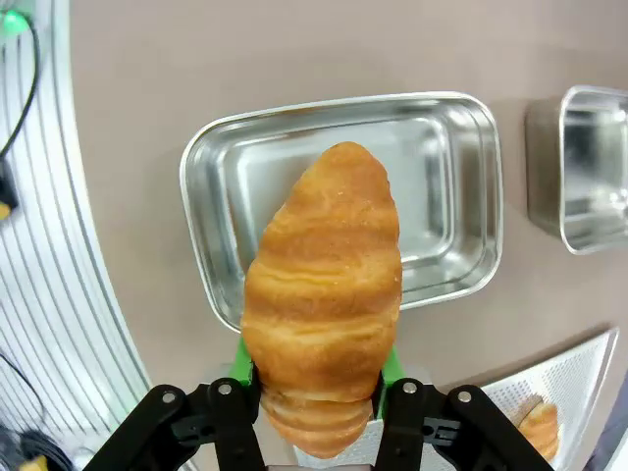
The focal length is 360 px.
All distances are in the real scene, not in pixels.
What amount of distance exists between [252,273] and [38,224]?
41.1 cm

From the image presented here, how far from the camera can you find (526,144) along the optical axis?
246 millimetres

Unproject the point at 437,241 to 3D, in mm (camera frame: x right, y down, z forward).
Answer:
(91, 0, 258)

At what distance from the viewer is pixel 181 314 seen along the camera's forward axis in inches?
10.22

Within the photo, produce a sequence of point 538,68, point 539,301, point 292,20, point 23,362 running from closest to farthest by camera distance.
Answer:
point 292,20 < point 538,68 < point 539,301 < point 23,362

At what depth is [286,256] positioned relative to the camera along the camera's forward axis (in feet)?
0.357

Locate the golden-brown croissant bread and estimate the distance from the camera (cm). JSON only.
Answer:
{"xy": [322, 294], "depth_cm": 10.4}

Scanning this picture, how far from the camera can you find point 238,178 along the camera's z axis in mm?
232

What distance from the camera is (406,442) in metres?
0.078

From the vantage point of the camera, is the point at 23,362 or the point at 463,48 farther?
the point at 23,362

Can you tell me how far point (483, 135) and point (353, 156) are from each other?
0.131 meters

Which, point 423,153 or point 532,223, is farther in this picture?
point 532,223

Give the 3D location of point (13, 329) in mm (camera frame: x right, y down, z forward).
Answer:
(-462, 133, 388)

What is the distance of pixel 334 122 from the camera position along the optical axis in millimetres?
217

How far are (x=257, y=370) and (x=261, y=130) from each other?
142 mm

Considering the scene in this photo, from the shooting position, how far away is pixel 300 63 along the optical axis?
0.218 m

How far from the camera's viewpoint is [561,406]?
0.350 m

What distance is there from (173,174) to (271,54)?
106 mm
